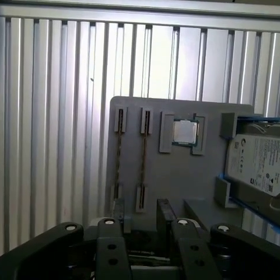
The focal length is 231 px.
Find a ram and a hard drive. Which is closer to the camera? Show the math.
Ram: at (143, 154), depth ≈ 32.8 cm
Hard drive: at (263, 163), depth ≈ 24.6 cm
Compare the depths: 24.6 < 32.8
Answer: hard drive
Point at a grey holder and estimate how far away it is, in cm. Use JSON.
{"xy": [170, 175], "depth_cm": 33.4}
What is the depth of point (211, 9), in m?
0.317
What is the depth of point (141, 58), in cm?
32.7
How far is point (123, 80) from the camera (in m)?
0.330
